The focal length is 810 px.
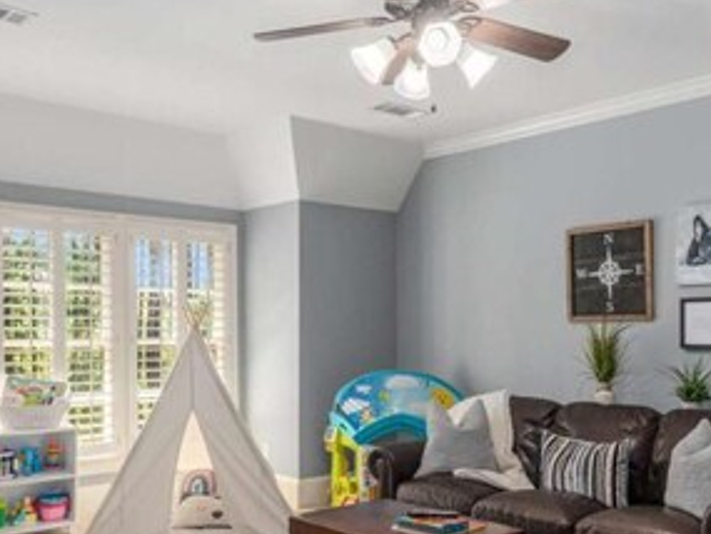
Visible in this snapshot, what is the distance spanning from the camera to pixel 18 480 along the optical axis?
17.2 ft

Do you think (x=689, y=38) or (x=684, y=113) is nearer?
(x=689, y=38)

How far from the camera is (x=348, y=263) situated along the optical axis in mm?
6545

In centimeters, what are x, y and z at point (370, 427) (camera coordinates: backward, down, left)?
(-567, 115, -11)

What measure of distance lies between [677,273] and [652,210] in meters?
0.44

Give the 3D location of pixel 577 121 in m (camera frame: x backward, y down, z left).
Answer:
(-5.52, -0.95, -1.48)

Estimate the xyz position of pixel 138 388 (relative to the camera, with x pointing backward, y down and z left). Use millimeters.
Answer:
(-6207, 940, 1656)

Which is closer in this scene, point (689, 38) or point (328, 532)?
point (328, 532)

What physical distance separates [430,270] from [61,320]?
280 cm

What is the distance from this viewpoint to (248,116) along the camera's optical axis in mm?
5761

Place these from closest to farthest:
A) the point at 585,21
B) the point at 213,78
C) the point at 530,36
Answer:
the point at 530,36 → the point at 585,21 → the point at 213,78

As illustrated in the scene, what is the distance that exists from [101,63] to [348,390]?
2.75 m

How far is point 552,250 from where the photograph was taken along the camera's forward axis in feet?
18.5

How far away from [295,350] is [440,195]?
1663 mm

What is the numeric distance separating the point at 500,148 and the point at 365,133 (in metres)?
1.00

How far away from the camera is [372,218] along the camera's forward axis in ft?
22.1

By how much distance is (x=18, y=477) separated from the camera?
17.3 ft

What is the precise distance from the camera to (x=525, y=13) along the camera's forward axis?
3.92 metres

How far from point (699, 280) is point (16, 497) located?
4.58 metres

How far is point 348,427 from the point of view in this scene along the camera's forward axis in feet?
19.0

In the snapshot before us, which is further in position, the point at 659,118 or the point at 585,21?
the point at 659,118

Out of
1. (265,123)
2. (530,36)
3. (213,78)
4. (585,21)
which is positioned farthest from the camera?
(265,123)

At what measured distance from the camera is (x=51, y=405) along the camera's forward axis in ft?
17.8
